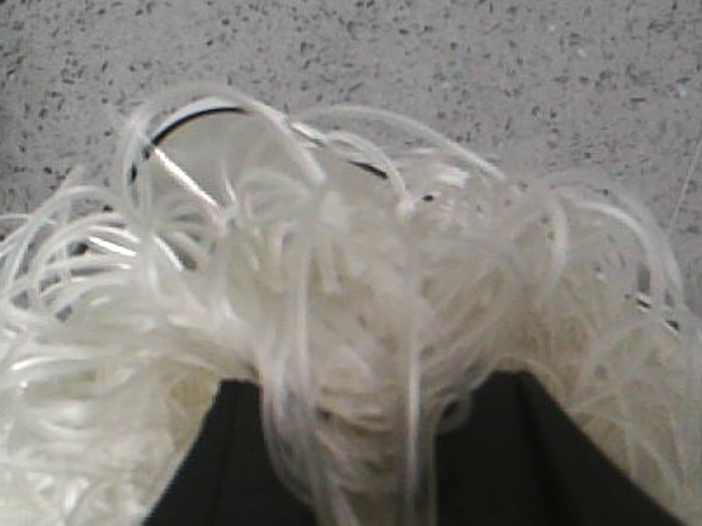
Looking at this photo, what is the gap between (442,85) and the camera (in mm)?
236

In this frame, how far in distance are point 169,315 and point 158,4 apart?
140 mm

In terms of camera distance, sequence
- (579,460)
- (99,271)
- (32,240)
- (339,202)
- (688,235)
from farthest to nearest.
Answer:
(688,235) → (32,240) → (99,271) → (339,202) → (579,460)

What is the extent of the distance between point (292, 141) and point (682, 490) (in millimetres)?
115

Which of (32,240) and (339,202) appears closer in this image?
(339,202)

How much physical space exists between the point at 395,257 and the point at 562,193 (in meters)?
0.129

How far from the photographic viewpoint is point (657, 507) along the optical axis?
7.7 centimetres

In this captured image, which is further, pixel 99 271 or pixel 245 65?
pixel 245 65

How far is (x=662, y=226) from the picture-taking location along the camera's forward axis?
231 millimetres

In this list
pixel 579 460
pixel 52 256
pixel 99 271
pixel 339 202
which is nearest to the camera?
pixel 579 460

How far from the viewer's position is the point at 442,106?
234 mm

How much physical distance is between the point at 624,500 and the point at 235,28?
0.189 meters

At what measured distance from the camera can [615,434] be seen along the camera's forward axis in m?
0.125

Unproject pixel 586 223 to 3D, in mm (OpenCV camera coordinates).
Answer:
(61, -10, 223)

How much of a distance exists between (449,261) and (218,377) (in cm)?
3.5

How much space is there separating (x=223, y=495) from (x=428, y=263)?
0.039m

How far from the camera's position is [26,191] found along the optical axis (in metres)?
0.217

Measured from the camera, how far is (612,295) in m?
0.138

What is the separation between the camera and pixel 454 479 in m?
0.087

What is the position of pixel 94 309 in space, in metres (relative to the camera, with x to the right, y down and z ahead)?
(-0.040, 0.007, 0.135)

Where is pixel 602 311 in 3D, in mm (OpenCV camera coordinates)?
(38, 7, 131)

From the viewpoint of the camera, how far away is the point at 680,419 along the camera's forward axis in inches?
5.66

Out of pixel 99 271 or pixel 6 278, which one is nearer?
pixel 99 271
